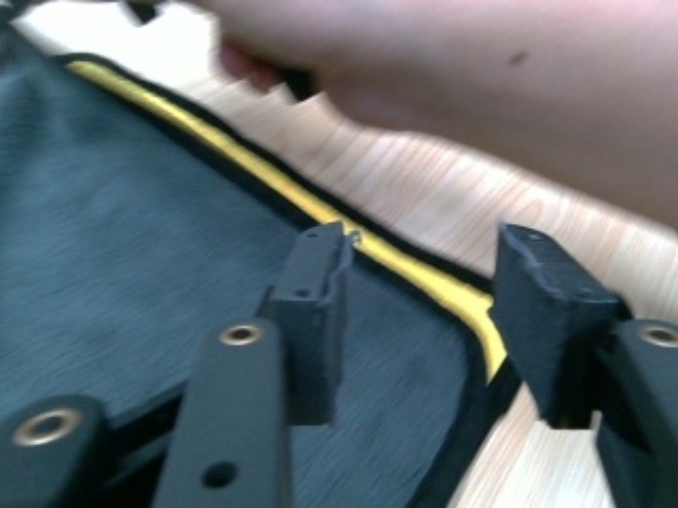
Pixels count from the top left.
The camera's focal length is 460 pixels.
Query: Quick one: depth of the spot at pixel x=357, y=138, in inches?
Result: 9.9 inches.
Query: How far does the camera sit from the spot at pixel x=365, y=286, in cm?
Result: Its depth is about 19.3 centimetres.
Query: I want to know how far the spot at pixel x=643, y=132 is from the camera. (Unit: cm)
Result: Looks like 13.6 centimetres.
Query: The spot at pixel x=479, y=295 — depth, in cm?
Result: 19.4 centimetres or so.
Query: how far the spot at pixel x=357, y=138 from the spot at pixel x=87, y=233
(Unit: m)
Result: About 0.137 metres apart.
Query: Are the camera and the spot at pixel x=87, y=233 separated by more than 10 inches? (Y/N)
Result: N
